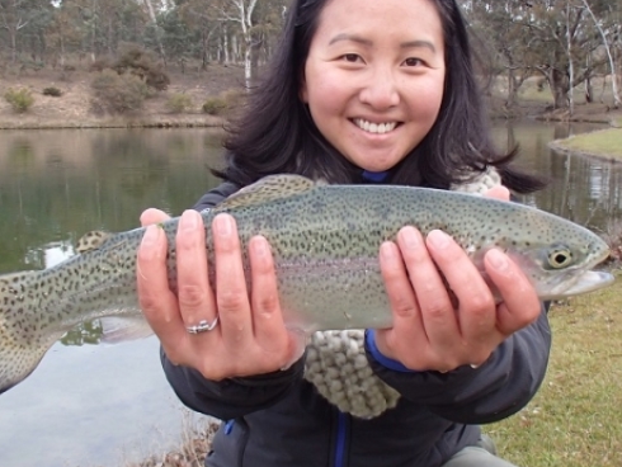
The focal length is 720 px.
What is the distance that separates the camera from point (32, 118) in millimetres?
49021

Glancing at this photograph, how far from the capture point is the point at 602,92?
66916 mm

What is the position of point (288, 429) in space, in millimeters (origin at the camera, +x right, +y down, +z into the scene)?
(-96, 848, 3134)

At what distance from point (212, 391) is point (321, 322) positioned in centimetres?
49

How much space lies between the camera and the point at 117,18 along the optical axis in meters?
72.3

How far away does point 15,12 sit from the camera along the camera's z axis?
212 feet

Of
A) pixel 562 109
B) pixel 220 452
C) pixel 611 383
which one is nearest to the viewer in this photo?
pixel 220 452

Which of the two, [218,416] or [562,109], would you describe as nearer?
[218,416]

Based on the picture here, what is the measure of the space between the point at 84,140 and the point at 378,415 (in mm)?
39373

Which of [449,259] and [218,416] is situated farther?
[218,416]

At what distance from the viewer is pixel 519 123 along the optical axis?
55.3m

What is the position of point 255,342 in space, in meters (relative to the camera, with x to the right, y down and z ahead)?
(-0.20, 0.39, 2.59)

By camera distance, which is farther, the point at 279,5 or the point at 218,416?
the point at 279,5

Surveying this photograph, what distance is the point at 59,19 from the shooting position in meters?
63.4

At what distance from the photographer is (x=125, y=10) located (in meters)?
71.8

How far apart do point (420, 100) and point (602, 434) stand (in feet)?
11.4

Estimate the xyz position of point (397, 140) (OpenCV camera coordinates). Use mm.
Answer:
(394, -422, 3262)

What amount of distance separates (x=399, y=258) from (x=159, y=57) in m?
68.1

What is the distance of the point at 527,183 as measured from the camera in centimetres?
387

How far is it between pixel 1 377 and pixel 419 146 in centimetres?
212

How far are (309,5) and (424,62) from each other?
65cm

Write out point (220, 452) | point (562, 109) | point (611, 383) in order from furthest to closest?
point (562, 109) → point (611, 383) → point (220, 452)

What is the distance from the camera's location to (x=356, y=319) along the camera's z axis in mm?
2690
